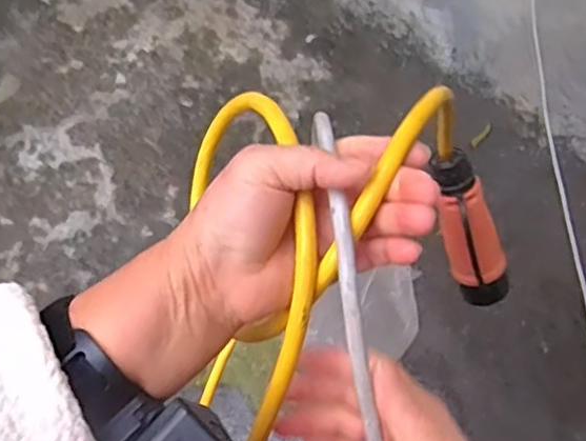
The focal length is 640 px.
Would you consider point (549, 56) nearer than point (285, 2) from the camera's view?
Yes

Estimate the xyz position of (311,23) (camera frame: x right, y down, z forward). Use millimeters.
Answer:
(56, -576, 1886)

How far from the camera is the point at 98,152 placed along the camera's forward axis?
1.75m

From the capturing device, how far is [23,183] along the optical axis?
169.6 centimetres

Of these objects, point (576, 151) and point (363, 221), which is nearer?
point (363, 221)

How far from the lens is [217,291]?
0.977 ft

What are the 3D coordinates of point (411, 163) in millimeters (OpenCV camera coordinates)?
(60, -29, 321)

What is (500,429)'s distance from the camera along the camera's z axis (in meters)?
1.21

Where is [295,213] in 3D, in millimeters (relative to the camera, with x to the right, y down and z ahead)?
(1, -4, 313)

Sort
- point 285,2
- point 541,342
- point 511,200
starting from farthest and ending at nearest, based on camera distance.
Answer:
point 285,2
point 511,200
point 541,342

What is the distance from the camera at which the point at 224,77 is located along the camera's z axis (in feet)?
5.96

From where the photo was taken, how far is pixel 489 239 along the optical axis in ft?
1.71

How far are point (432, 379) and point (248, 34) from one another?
1.13m

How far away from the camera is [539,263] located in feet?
4.64

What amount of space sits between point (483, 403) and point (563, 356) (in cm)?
23.5

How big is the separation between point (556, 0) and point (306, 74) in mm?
765

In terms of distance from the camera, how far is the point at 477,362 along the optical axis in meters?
1.29

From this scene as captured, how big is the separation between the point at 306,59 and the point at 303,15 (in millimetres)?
182

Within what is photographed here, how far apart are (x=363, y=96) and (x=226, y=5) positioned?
0.56m

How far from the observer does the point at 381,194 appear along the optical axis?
31.1cm

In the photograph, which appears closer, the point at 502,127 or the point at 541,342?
the point at 541,342

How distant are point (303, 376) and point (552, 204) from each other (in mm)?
1322

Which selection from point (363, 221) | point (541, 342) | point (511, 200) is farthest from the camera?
point (511, 200)
